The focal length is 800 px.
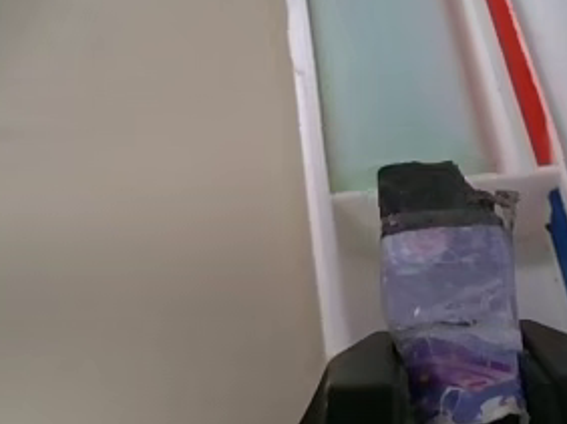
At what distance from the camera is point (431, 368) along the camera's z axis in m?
0.084

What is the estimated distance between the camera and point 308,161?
138mm

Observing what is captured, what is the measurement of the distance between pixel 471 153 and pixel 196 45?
0.072m

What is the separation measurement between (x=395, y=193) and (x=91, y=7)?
112 mm

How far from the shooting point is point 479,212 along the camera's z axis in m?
0.098

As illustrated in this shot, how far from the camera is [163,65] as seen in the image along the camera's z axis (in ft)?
0.579

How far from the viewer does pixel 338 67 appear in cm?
14.8

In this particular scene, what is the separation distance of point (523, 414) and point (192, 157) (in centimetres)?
9.7

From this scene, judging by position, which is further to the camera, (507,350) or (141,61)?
(141,61)

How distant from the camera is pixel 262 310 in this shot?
13.7cm

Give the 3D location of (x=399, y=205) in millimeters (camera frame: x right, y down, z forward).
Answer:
(15, -1, 102)

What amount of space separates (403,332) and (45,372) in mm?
74

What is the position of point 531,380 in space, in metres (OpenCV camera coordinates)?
(0.026, 0.017, 0.078)

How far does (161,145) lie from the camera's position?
0.164 m

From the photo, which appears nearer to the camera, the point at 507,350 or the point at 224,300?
the point at 507,350

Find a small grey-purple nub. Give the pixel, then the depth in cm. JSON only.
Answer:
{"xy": [445, 290], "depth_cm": 9.0}

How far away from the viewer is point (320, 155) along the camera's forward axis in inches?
5.43

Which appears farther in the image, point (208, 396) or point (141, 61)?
point (141, 61)
